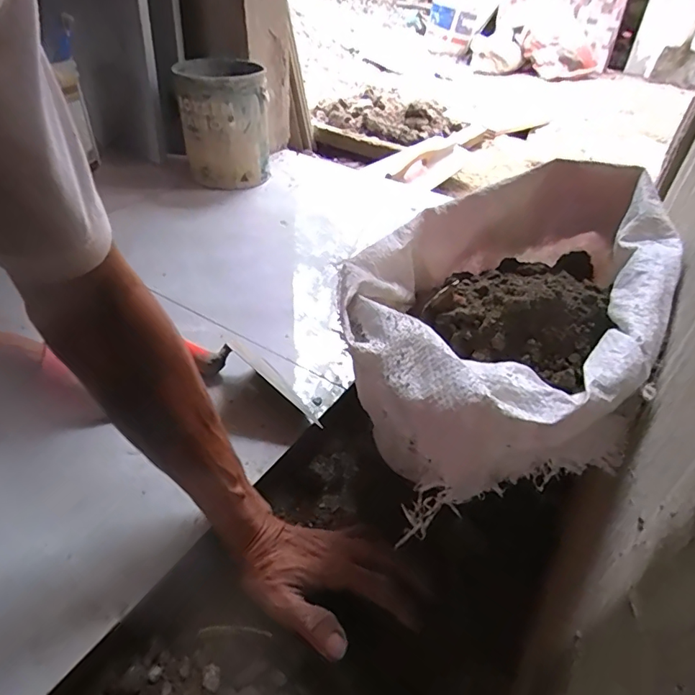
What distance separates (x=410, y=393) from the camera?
32.6 centimetres

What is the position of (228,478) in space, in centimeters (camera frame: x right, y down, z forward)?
(-9.6, 10.5, 39.1)

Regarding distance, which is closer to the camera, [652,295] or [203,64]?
[652,295]

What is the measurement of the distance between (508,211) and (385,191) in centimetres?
76.5

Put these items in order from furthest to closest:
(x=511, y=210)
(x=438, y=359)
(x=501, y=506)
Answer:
(x=511, y=210)
(x=501, y=506)
(x=438, y=359)

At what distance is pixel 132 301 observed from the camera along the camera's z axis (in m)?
0.33

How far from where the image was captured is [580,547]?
313 millimetres

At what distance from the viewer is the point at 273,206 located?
3.181 feet

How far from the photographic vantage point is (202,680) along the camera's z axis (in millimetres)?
368

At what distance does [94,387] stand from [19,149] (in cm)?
16.6

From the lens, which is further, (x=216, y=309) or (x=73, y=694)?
(x=216, y=309)

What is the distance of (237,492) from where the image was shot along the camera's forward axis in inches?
15.64

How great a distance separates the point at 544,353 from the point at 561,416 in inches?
5.98

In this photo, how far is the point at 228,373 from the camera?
0.57 m

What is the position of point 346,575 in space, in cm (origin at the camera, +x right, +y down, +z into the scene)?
(-0.1, 18.5, 39.3)

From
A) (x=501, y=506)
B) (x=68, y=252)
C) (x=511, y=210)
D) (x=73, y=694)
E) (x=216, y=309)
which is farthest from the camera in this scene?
(x=216, y=309)

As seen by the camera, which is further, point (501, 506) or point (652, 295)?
point (501, 506)

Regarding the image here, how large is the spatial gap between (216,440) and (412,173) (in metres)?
1.05

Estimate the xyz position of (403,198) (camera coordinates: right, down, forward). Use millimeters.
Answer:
(139, -369, 1213)

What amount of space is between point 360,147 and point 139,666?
1.33m

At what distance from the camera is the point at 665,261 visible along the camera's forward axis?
0.38 metres

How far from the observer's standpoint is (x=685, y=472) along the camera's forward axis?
19.8cm

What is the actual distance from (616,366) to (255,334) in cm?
44.5
